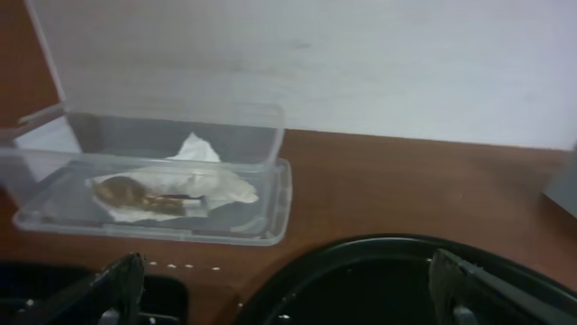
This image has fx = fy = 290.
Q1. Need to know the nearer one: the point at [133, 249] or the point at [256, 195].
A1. The point at [133, 249].

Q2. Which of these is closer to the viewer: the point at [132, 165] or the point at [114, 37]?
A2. The point at [132, 165].

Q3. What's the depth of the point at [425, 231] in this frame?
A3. 369 mm.

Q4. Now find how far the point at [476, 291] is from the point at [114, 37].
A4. 703 mm.

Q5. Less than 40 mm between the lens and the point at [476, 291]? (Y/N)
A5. N.

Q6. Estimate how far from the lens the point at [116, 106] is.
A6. 651 mm.

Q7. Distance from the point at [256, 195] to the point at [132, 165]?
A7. 147 mm.

